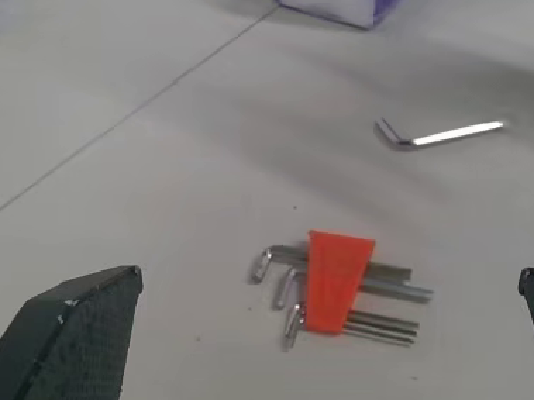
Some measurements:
Input: In a list sorted by decreasing x-coordinate, would an object exactly at the image centre come after or before the hex key holder near (392, 140)? Format: JSON
Output: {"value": "after"}
Input: Which way should the camera pan to push the hex key holder near (392, 140) out of the frame as quickly as possible: right or left? Format: JSON
Output: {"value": "left"}
